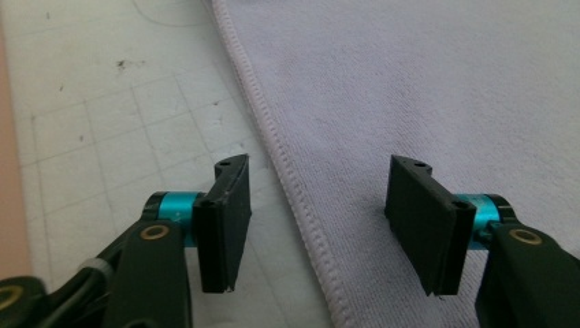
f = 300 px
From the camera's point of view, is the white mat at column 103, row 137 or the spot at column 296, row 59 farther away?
It's the spot at column 296, row 59.

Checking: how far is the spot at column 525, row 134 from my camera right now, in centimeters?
12.8 centimeters or so.

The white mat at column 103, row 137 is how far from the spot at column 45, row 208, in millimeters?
About 32 millimeters apart.

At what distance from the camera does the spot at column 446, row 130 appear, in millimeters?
Roughly 124 millimeters from the viewpoint.

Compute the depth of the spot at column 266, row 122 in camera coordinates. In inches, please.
I'd say 4.9 inches.

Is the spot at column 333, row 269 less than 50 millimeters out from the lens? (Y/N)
N

